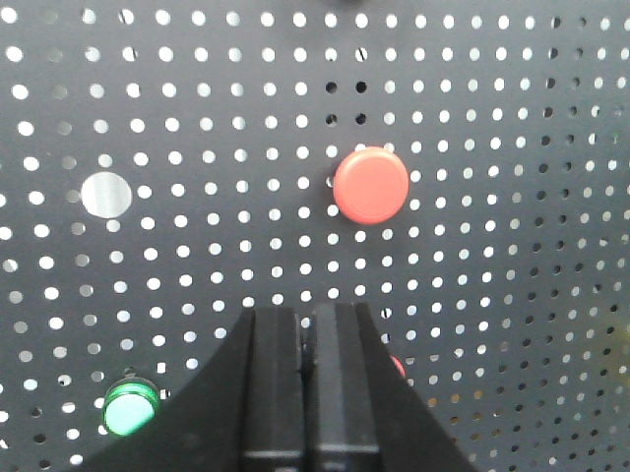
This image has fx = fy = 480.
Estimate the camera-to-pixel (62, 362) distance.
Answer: Roughly 0.249 m.
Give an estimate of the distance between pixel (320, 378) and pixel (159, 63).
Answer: I'd say 0.184 m.
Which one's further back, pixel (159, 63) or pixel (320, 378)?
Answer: Pixel (159, 63).
